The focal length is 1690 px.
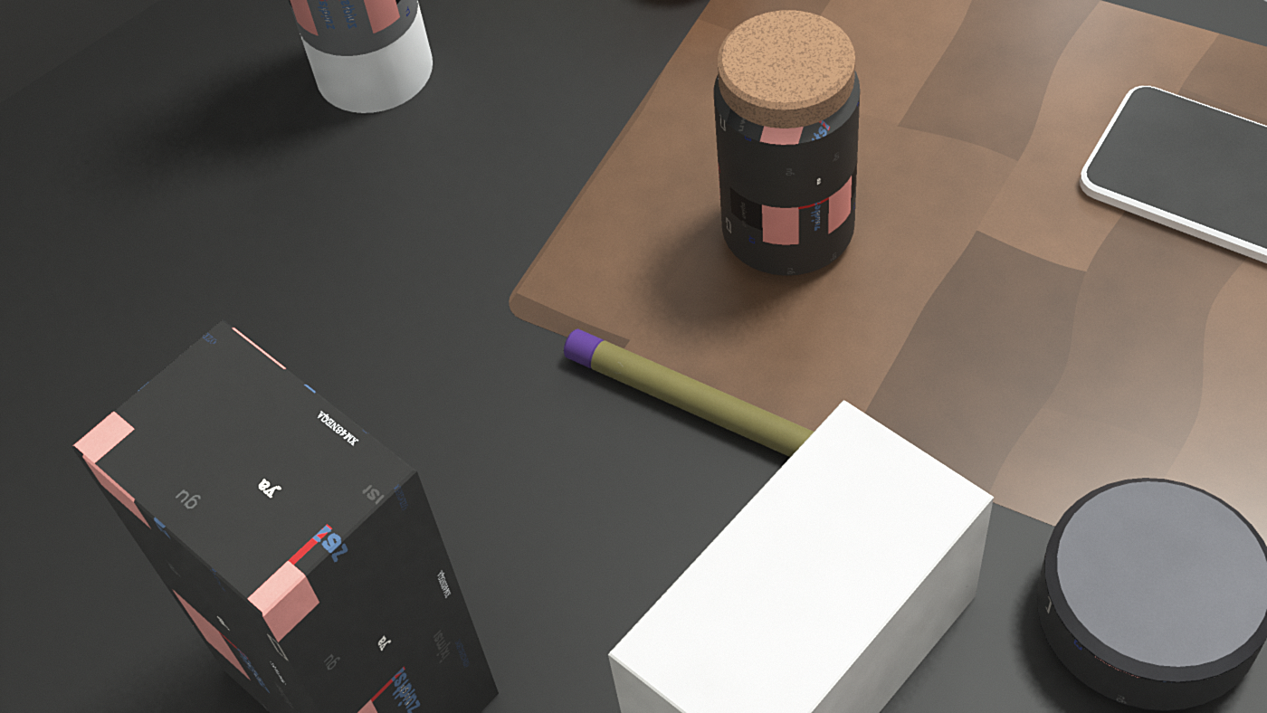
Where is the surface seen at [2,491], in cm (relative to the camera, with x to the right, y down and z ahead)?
(-27.4, 5.9, 73.4)

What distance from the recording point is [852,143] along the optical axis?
70.9cm

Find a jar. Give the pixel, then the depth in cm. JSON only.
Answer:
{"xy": [787, 141], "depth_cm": 68.5}

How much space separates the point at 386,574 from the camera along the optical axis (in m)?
0.540

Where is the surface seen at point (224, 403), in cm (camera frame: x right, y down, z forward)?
(-13.1, 1.5, 54.0)

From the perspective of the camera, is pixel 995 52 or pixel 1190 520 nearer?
pixel 1190 520

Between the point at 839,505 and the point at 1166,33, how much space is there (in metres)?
0.362

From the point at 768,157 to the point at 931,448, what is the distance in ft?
0.457

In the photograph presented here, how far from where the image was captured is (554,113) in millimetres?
834

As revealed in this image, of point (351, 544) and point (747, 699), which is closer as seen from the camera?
point (351, 544)

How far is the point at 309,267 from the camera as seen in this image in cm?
79.1

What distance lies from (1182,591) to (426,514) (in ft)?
0.932

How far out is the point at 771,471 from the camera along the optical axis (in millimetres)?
708

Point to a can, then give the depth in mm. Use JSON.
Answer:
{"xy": [1155, 594], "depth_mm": 624}

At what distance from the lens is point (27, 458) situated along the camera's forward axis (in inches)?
29.24

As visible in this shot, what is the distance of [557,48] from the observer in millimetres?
859

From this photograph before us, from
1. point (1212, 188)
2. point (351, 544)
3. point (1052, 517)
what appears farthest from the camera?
point (1212, 188)

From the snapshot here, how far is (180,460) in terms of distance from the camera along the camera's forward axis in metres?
0.529

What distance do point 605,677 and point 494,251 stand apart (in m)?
0.222
